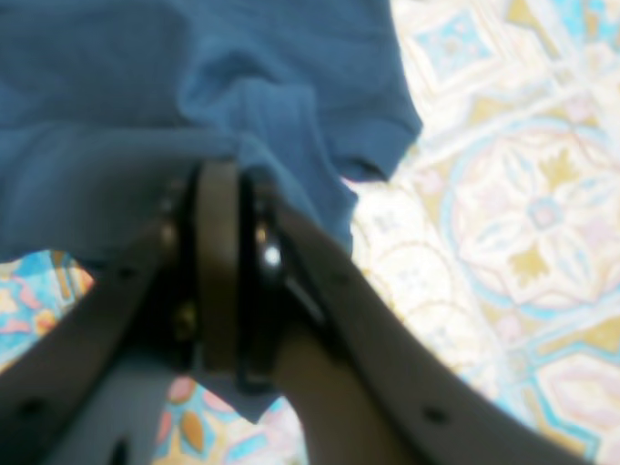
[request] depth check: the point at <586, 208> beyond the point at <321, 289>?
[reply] Yes
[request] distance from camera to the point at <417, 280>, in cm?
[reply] ~23.3 centimetres
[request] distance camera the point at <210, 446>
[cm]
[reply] ~22.1 centimetres
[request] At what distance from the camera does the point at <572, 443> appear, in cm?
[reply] ~22.4 centimetres
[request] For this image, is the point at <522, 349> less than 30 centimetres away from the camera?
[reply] Yes
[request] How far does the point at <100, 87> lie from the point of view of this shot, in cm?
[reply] ~22.0 centimetres
